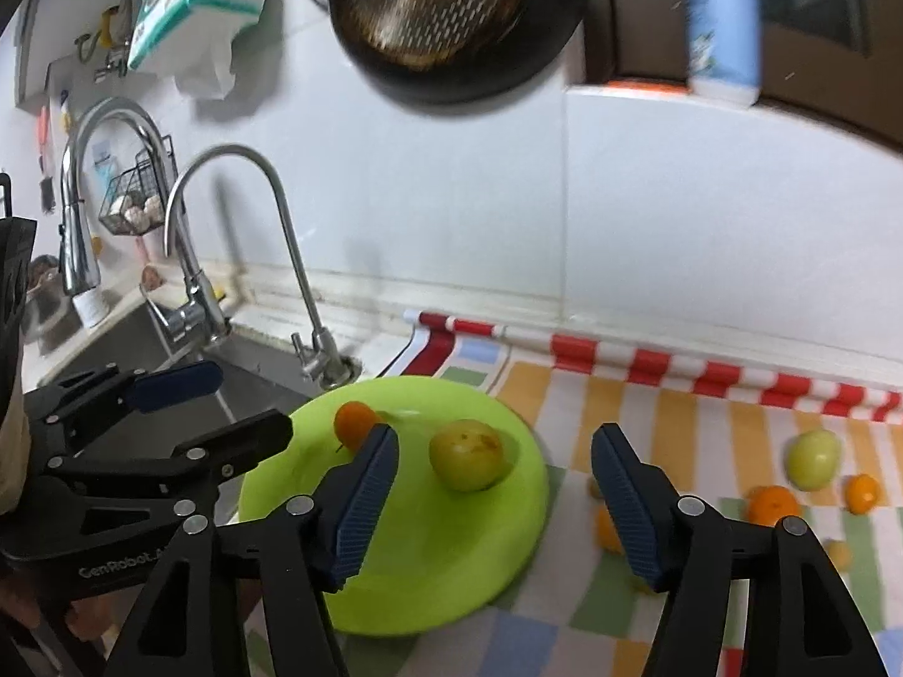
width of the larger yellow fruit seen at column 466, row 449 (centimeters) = 4.7
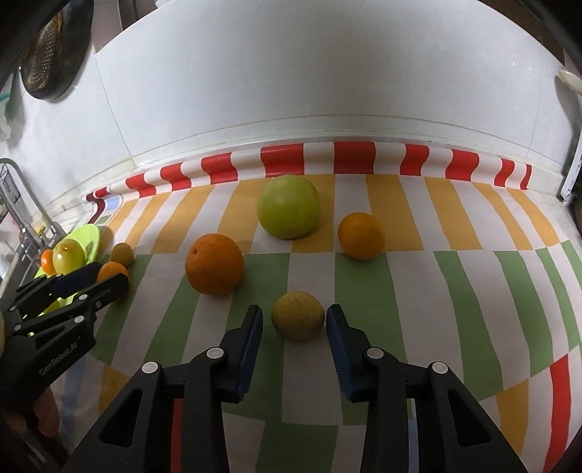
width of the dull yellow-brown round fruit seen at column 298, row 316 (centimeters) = 2.8
